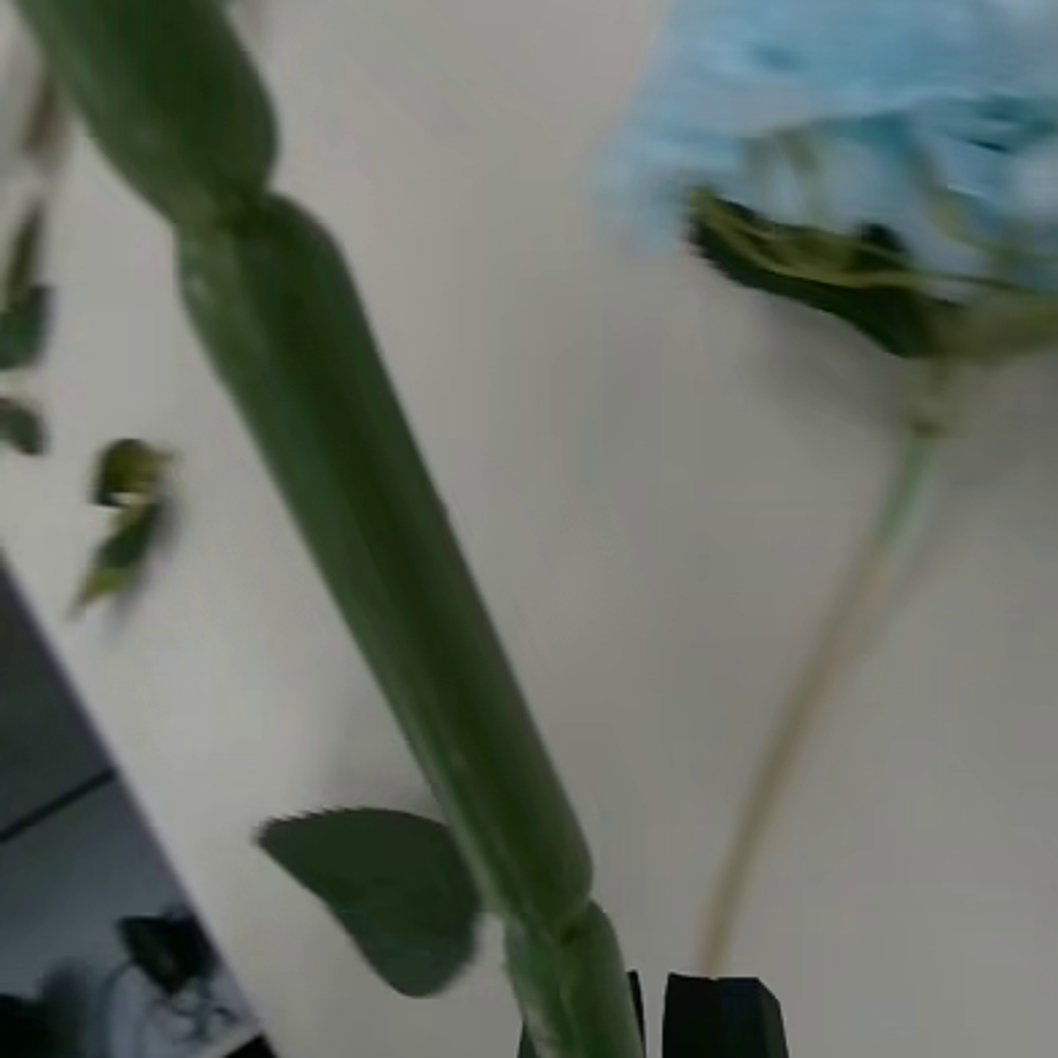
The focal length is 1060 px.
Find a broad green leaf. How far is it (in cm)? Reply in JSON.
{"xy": [405, 897], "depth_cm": 36.7}
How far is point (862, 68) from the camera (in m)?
0.186
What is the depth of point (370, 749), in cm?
41.2
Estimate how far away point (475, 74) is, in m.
0.382
